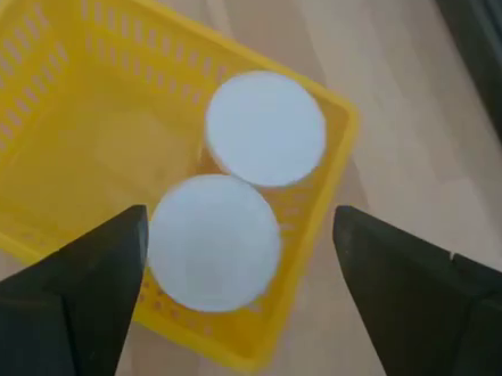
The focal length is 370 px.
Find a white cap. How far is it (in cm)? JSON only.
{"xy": [215, 229], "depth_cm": 11.8}
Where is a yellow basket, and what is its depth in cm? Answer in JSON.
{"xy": [46, 137], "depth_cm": 18.7}
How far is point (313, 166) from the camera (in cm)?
12.8
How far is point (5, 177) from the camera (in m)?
0.179
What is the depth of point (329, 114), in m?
0.153
